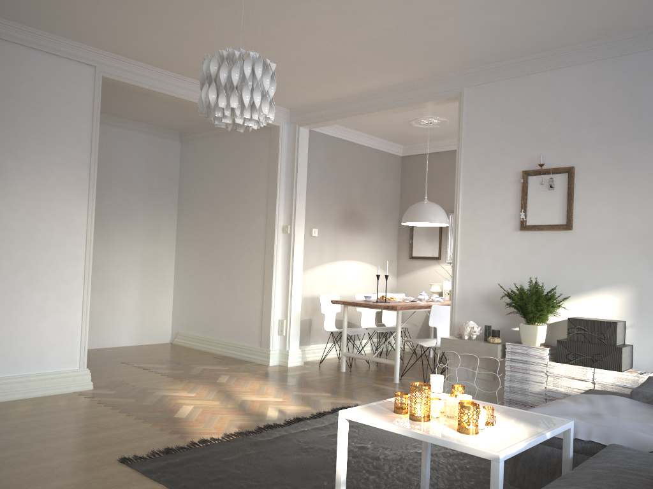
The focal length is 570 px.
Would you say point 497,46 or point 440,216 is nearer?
point 497,46

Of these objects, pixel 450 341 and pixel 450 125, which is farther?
pixel 450 125

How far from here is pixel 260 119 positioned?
8.47 ft

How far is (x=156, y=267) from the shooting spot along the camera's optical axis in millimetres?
7312

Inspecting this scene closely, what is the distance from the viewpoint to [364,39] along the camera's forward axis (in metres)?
4.18

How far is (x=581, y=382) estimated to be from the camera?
3.81m

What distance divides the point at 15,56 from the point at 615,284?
4667mm

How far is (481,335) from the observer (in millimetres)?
4597

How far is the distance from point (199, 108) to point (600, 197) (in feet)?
9.60

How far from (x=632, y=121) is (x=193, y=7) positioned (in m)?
3.09

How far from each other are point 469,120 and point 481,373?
2.10 meters

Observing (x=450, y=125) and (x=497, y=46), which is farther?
(x=450, y=125)

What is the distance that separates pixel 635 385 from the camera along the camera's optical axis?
3.58 m

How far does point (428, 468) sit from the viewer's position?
9.21 ft

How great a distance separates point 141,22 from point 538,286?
3396 millimetres

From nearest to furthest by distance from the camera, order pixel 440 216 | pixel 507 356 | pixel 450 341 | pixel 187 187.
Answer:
pixel 507 356 → pixel 450 341 → pixel 440 216 → pixel 187 187

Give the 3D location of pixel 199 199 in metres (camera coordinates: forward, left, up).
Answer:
(7.19, 1.62, 0.69)

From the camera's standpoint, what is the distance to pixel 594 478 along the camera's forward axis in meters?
1.87

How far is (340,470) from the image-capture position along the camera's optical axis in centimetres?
233

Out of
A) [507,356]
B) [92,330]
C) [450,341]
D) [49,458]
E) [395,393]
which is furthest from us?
[92,330]

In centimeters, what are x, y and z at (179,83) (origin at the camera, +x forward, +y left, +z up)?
(521, 135, 156)

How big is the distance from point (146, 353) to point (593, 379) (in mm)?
4799

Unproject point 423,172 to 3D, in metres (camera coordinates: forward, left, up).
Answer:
(7.58, -1.30, 1.08)
